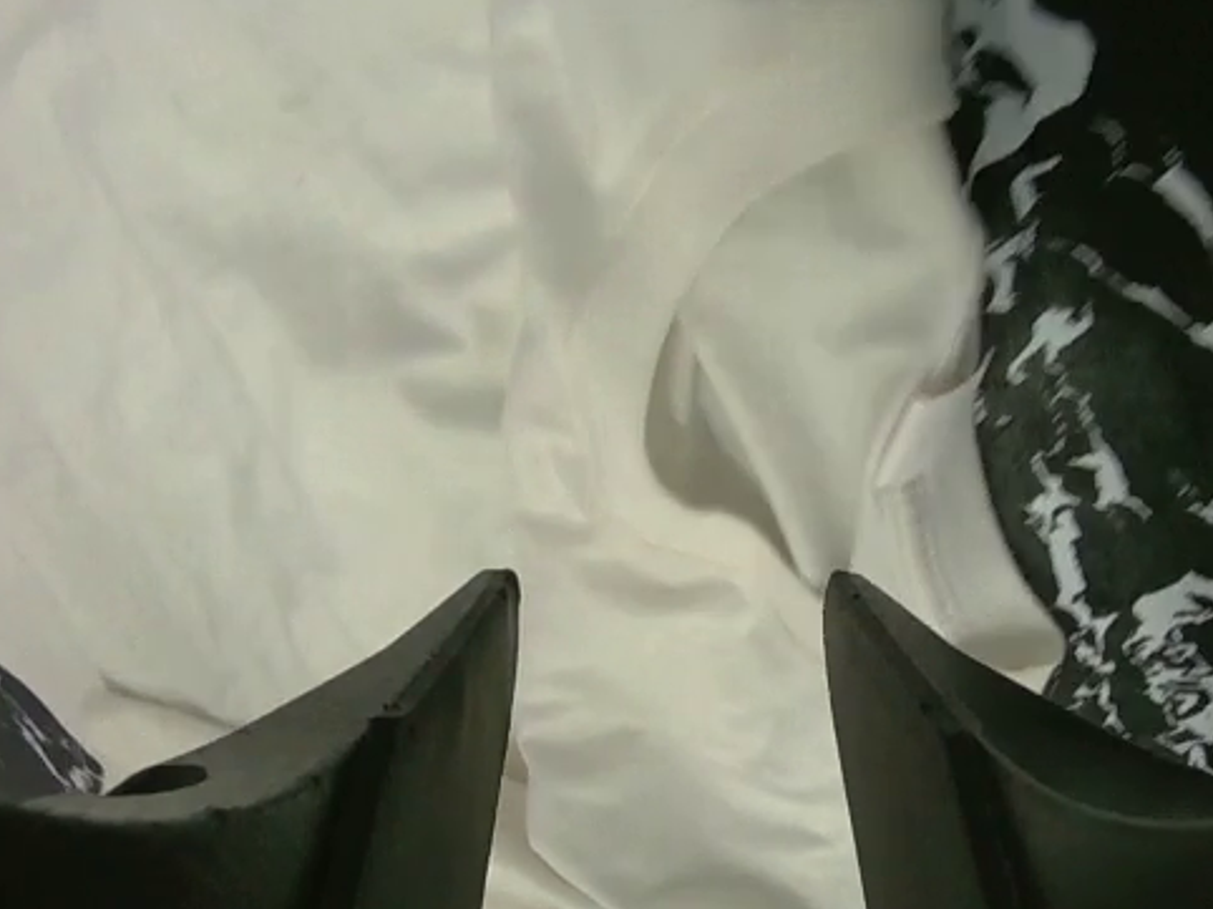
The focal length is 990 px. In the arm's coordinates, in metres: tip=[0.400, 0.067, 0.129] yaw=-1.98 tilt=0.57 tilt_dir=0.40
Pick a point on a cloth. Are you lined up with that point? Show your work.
Cloth: pixel (436, 215)
Going straight down, the gripper lands at: (872, 335)
Error right in the image ≈ -0.128 m
Error up in the image ≈ 0.019 m
Image right, in the arm's axes = (cos(yaw), sin(yaw)) = (cos(-1.98), sin(-1.98)) = (-0.398, -0.917)
Image up, in the arm's axes = (-sin(yaw), cos(yaw)) = (0.917, -0.398)
Move = error right × image right + error up × image up = -0.128 × (-0.398, -0.917) + 0.019 × (0.917, -0.398) = (0.068, 0.110) m
Goal = tip + move = (0.400, 0.067) + (0.068, 0.110) = (0.468, 0.177) m
Length of the move = √(0.068² + 0.110²) = 0.129 m
Lined up (within 0.02 m)? 0.129 ≥ 0.02, so no
